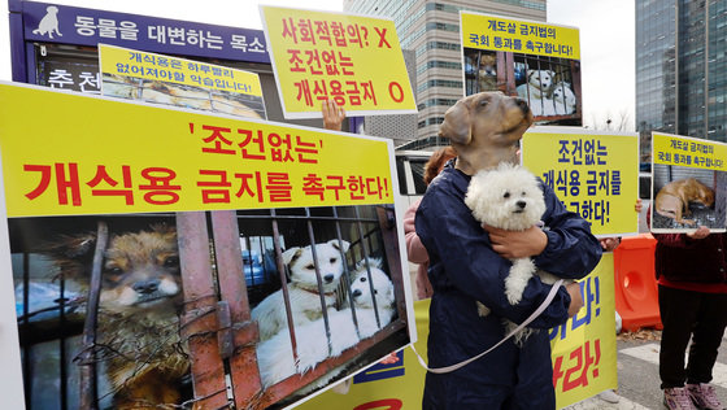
[request] Please compute the straight-line distance between the brown dog mask near <486, 130> and the dog leash near <501, 341>. (Unit: feet) No need to be exact. Reply in plain English.
[reply] ~2 feet
[request] Longest side of the large yellow banner near <336, 62> — how long, in feet? No need to be exact. Reply in plain English.
[reply] Around 2 feet long.
[request] Which one's further back, the large yellow banner near <336, 62> or the dog leash? Reply in plain English.
[reply] The large yellow banner, I'd say.
